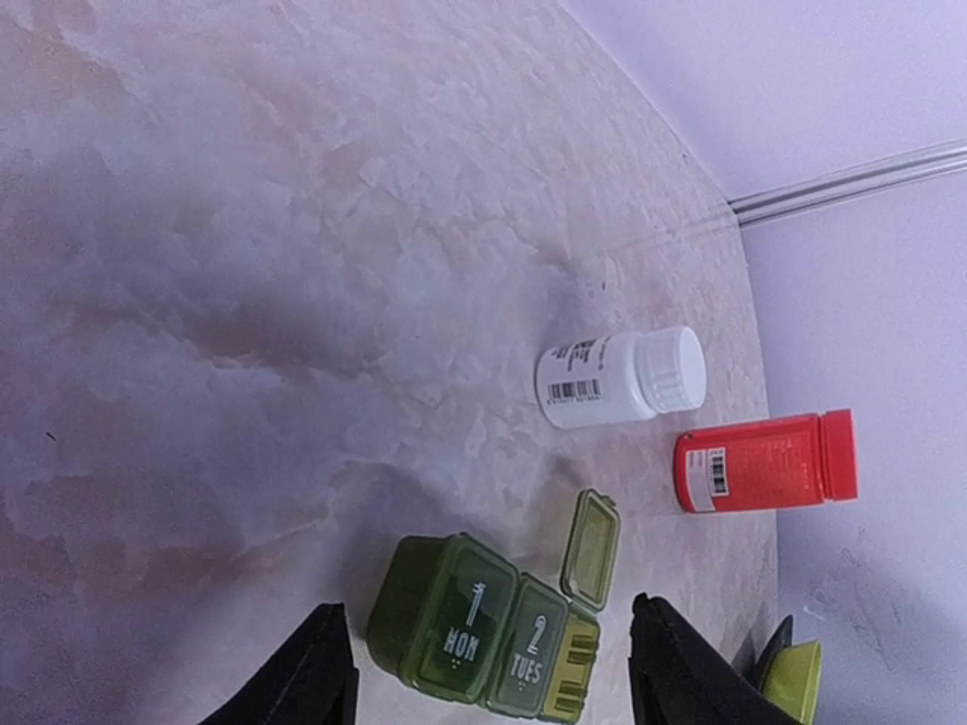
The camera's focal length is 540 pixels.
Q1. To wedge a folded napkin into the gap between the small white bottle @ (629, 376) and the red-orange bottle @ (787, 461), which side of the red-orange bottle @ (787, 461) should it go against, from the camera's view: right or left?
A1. left

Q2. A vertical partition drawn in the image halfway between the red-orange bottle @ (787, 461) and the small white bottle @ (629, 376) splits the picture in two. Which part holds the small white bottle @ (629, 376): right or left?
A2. left

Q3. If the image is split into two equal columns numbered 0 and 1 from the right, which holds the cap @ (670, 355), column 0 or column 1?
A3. column 0

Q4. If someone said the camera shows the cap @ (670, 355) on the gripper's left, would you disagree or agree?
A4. disagree

